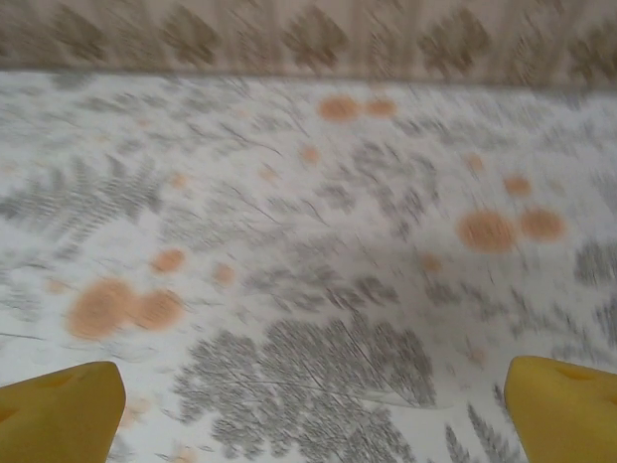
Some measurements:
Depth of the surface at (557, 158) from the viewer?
31.9 centimeters
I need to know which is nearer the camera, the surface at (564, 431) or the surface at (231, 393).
The surface at (564, 431)
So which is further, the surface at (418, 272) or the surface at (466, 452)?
The surface at (418, 272)
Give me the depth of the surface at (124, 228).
31.1 centimeters
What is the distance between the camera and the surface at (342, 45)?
40.6 centimeters
